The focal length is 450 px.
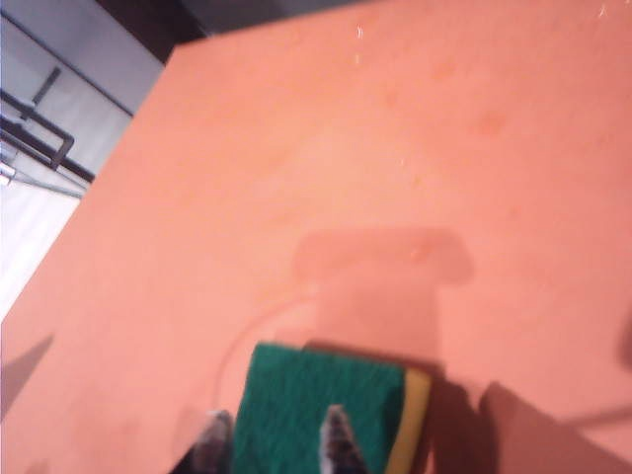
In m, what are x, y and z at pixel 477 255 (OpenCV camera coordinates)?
(0.066, 0.008, 0.191)

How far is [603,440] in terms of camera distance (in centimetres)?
13.9

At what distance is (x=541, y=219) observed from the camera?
0.18 m

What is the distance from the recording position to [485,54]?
242mm

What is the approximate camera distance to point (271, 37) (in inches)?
15.22

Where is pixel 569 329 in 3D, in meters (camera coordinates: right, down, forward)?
(0.087, 0.033, 0.159)

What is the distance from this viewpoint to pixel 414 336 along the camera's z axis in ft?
0.62

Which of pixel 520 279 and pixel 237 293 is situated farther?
pixel 237 293

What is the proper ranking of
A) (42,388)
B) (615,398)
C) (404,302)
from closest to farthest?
(615,398), (404,302), (42,388)

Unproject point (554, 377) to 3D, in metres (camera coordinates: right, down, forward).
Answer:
(0.080, 0.049, 0.155)

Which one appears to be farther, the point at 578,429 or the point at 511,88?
the point at 511,88

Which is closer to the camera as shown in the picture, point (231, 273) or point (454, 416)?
point (454, 416)

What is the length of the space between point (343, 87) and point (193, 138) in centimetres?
14.8

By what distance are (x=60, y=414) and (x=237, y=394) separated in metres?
0.15

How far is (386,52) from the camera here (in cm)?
28.9

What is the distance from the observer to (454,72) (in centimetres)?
24.8

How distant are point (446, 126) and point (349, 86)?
0.09 metres

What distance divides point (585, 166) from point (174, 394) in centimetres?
23.0

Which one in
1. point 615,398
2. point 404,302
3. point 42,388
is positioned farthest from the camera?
point 42,388

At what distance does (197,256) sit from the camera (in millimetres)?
297

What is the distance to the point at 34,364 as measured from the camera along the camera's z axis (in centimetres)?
34.4

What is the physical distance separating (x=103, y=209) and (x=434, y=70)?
0.31 metres

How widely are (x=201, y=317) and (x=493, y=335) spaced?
166 mm
